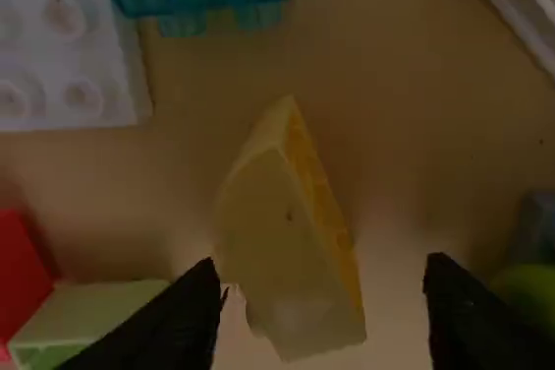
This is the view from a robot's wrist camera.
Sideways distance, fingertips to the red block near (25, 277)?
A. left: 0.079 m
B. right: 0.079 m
A. left: 0.079 m
